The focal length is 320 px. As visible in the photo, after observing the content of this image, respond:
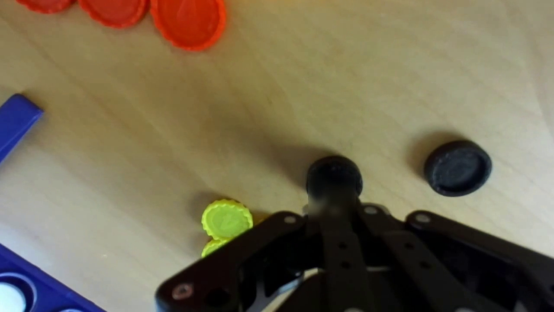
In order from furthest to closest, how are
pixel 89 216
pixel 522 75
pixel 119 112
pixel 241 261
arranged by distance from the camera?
pixel 89 216, pixel 119 112, pixel 522 75, pixel 241 261

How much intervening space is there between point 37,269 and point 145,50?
0.13 meters

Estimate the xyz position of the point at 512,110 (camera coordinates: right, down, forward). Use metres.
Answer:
(0.111, -0.023, 0.151)

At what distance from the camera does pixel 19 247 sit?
23.5 cm

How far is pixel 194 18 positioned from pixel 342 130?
3.43 inches

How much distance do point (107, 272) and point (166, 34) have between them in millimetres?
188

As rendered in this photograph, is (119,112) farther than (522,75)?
Yes

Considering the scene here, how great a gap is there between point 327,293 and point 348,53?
107 millimetres

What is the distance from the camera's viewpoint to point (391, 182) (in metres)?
0.18

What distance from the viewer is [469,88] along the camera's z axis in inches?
5.82

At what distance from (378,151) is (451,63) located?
0.05 m

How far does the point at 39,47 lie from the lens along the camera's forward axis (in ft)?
0.52

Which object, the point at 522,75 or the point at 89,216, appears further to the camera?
the point at 89,216

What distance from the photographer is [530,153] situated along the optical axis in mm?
161

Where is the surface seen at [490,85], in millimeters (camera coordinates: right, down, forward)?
(97, -34, 146)

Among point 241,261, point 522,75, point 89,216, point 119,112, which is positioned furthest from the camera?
point 89,216

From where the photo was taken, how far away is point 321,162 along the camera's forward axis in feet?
0.56

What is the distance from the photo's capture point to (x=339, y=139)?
16.7 centimetres

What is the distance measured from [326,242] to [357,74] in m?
0.09

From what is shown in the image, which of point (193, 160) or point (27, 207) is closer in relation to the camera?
point (193, 160)

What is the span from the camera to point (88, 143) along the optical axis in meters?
0.18

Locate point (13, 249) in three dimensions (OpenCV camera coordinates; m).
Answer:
(-0.198, 0.068, 0.237)

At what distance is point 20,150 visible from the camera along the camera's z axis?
0.19 m
